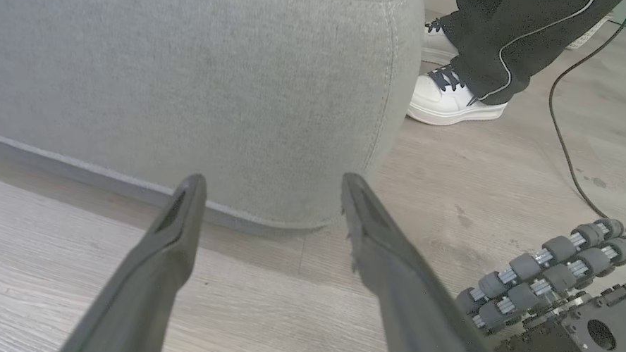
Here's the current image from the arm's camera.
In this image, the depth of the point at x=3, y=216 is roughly 38.9 centimetres.
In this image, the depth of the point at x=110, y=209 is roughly 42.8 centimetres.
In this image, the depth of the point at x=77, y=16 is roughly 21.2 centimetres.
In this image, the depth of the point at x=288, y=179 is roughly 29.3 centimetres.
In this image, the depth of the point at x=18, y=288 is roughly 34.8 centimetres.
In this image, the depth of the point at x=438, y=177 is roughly 63.5 centimetres.
